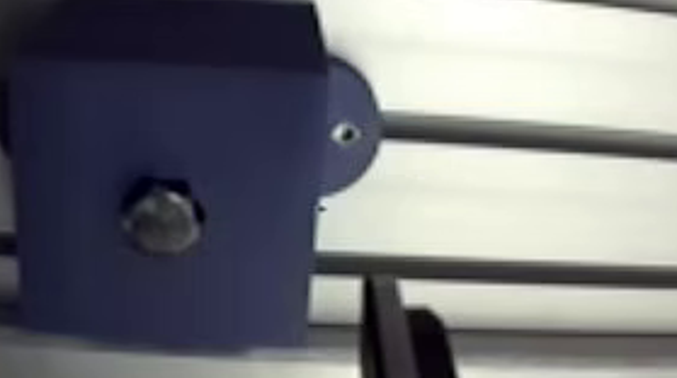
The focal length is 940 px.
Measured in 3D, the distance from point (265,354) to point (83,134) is 12.9 cm.
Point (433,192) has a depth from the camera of 30.0 cm.
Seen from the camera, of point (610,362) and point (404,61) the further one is point (610,362).
